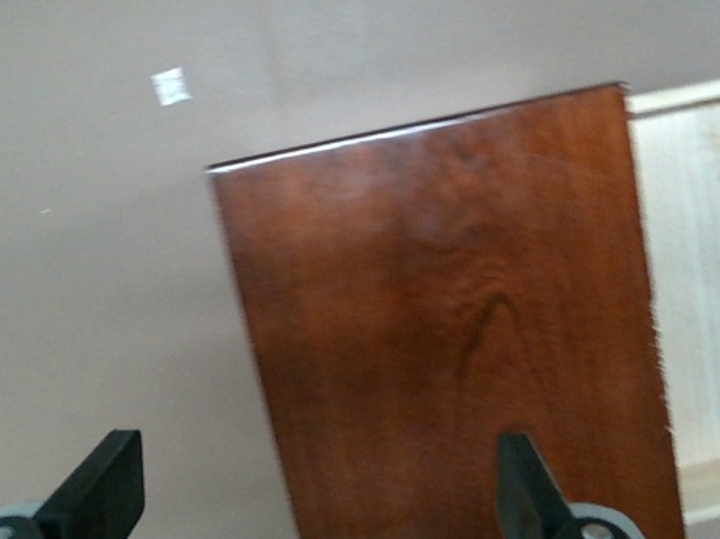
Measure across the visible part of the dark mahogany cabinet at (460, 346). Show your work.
True size ≈ 25.3 cm
Edge pixels: (258, 375), (654, 320)
Size in pixels = √((654 − 258)² + (375 − 320)²) = 400 px
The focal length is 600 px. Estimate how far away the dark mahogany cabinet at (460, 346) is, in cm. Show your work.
Depth = focal length × true size / size in pixels = 600 × 25.3 / 400 = 38.0 cm
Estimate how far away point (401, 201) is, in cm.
36.4
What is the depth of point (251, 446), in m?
0.604
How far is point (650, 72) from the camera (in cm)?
57.1
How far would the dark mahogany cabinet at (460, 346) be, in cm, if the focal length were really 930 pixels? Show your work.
Depth = focal length × true size / size in pixels = 930 × 25.3 / 400 = 58.8 cm
